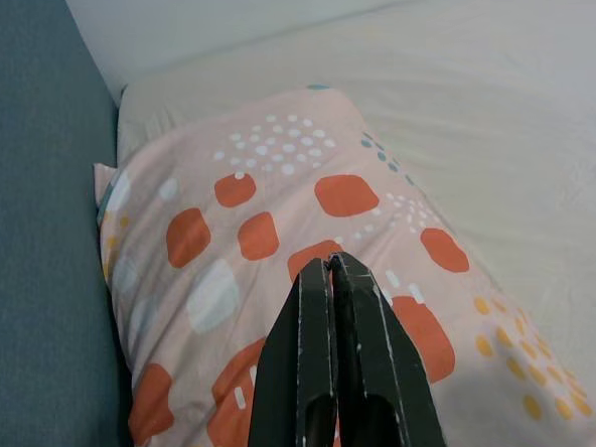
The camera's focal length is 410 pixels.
Ranking the spot at [95, 57] and the spot at [149, 299] by distance from the camera, which comes out farther? -> spot at [95, 57]
Please tell me the depth of the spot at [437, 32] as seen from the camera. Measure in centimetres. Leave out the unit. -> 81.1
Could you estimate how far the spot at [444, 246] is from the camera? Measure in centimetres. Leave out the unit. -> 36.8
If I'm looking through this camera, how far away is the spot at [128, 103]? Measure in centimetres. Leave out the unit. -> 74.5
What depth does the camera see the spot at [278, 374] at? Measure in centimetres. Leave out the unit. -> 7.1
I'd like to know the distance between the spot at [128, 103] and the spot at [149, 299]. Measure in centimetres. Leave out the unit. -> 51.3
Give the depth of the spot at [94, 81] relative to the camera. Measure in centimetres. Leave out the unit. -> 63.5
